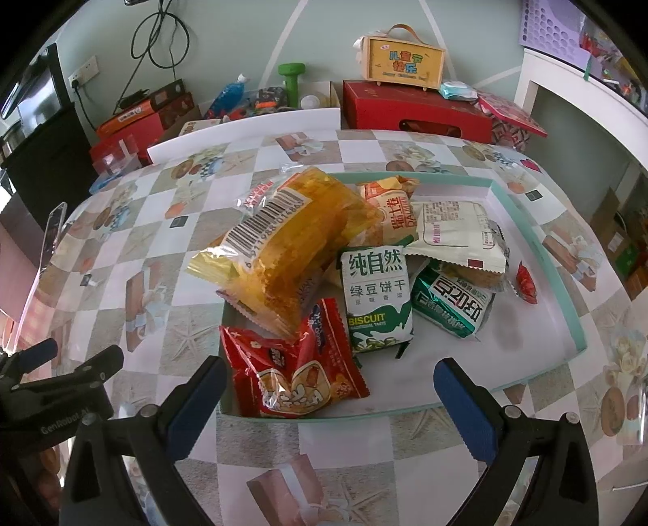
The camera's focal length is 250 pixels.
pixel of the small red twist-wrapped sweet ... (526,281)
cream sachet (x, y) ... (454,234)
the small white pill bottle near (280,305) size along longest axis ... no small white pill bottle visible
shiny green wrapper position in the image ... (452,306)
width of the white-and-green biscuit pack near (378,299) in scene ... 4.1 cm
